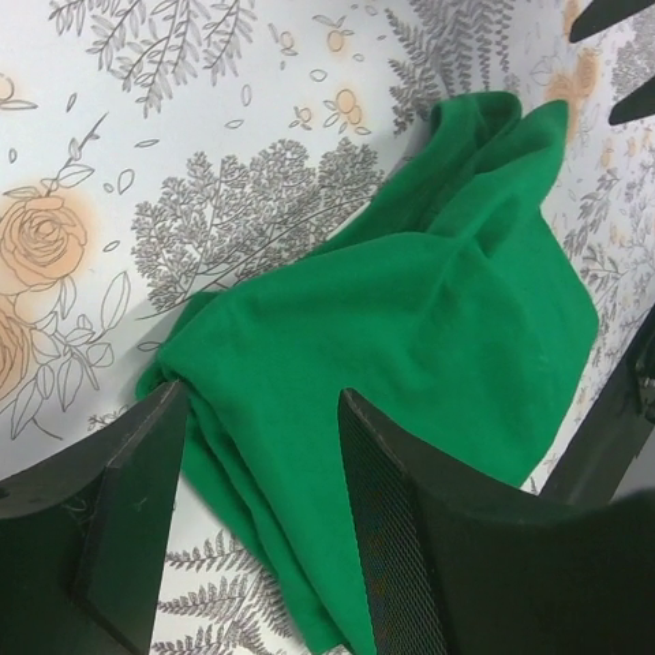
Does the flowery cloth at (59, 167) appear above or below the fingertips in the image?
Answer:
above
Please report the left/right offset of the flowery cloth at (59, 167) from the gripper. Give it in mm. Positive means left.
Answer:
+61
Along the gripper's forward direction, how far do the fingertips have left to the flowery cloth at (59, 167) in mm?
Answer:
62
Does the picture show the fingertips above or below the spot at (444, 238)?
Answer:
below
